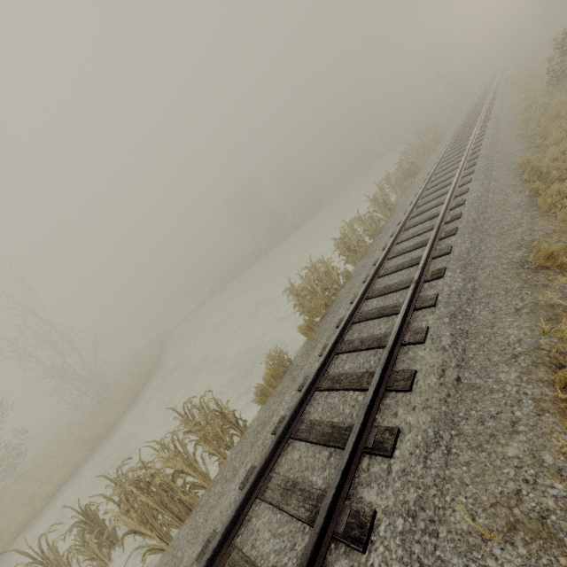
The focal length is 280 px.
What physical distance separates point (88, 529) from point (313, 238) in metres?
25.9

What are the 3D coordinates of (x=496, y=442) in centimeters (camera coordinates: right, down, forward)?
(228, 170, 303)

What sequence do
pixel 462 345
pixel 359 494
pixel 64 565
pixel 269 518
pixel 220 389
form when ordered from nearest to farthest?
pixel 359 494 < pixel 269 518 < pixel 462 345 < pixel 64 565 < pixel 220 389

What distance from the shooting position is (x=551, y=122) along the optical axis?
426 inches

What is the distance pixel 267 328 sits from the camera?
14.0 metres

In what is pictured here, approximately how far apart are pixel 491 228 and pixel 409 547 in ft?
22.0

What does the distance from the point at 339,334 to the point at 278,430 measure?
2462 millimetres

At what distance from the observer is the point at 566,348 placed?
11.6 ft

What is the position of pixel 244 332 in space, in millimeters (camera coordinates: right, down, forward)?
(-2173, 2772, 15984)

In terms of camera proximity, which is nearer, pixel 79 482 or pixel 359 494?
pixel 359 494

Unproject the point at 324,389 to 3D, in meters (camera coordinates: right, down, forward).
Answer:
(0.78, 2.00, 5.35)

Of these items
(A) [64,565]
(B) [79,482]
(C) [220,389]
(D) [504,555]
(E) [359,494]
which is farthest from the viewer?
(B) [79,482]

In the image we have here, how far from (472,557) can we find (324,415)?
2.58m

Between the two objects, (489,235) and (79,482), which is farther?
(79,482)

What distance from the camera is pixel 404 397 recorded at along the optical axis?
4086 mm

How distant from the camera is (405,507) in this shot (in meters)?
2.96

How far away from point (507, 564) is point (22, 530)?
1794 centimetres

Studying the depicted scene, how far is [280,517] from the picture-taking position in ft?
12.3

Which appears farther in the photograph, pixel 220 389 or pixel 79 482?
pixel 79 482

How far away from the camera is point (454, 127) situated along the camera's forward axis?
80.2 feet

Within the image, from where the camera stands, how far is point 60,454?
17.8 metres
